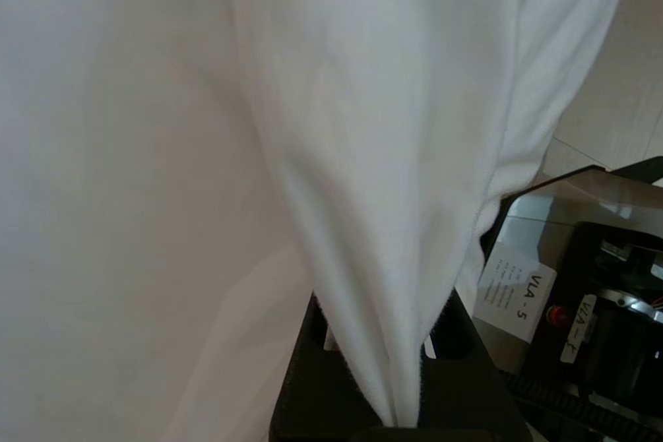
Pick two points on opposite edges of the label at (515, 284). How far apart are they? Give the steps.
Actual size ≈ 9.5 cm
Opposite edges: (497, 327), (527, 257)
Apparent size = √((527 - 497)² + (327 - 257)²) = 76 px
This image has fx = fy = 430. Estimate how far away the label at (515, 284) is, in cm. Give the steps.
Distance from the camera = focal length · actual size / apparent size = 430 · 9.5 / 76 = 53.8 cm
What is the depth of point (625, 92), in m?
0.686
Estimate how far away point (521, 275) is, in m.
0.538
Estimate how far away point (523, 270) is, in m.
0.538
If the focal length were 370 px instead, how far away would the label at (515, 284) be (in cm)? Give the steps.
Distance from the camera = focal length · actual size / apparent size = 370 · 9.5 / 76 = 46.2 cm
